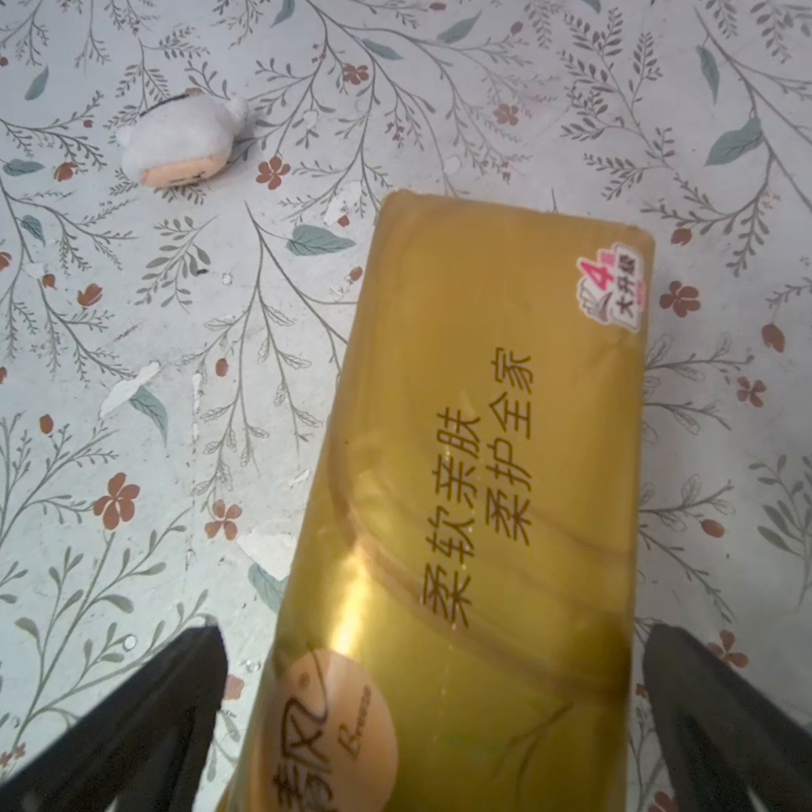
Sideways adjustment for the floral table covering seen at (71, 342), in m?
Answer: left 0.171 metres
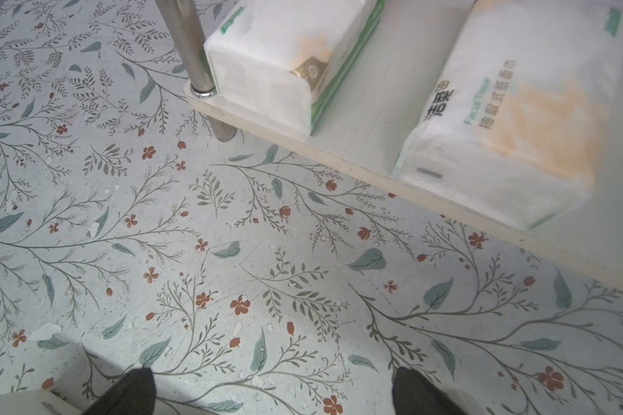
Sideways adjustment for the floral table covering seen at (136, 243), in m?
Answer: left 0.141 metres
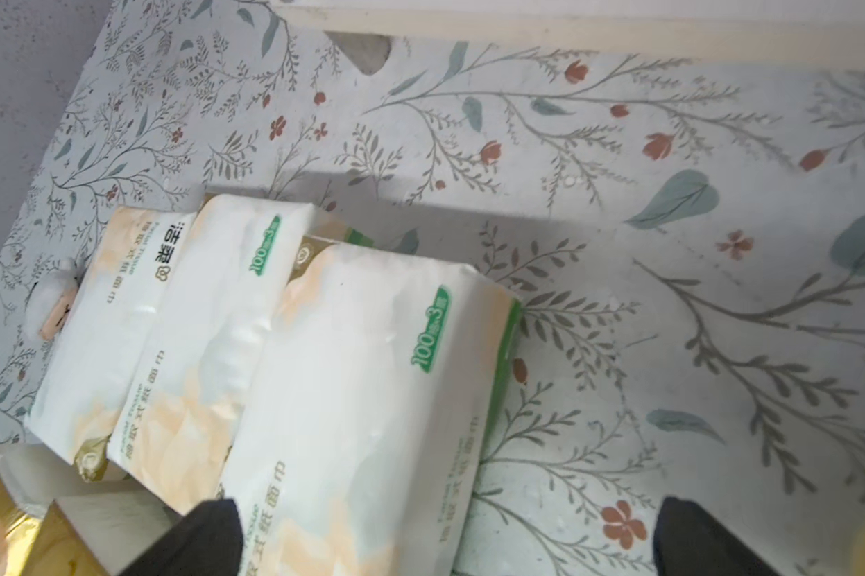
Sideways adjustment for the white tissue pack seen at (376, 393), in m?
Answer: left 0.025 metres
